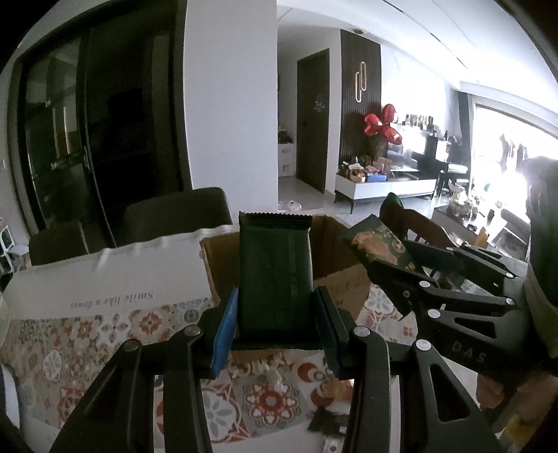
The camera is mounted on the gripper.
Is the plain dark green snack packet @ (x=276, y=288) narrower than a width of 3 centimetres?
A: Yes
B: No
B
With respect to the cardboard box @ (x=219, y=252), where is the plain dark green snack packet in depth from the camera: farther or closer?
A: closer
B: farther
A
